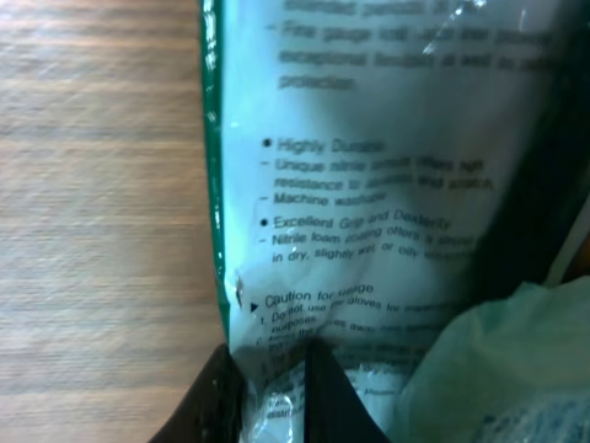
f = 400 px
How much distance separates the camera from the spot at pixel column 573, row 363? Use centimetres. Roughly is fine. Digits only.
8
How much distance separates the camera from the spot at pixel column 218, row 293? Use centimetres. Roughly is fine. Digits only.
9
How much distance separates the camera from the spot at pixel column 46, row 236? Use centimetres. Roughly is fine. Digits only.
8
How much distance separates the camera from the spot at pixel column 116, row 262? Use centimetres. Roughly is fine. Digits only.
8
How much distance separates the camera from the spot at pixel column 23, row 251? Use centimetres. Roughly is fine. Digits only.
8
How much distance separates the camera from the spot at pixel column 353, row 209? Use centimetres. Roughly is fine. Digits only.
8
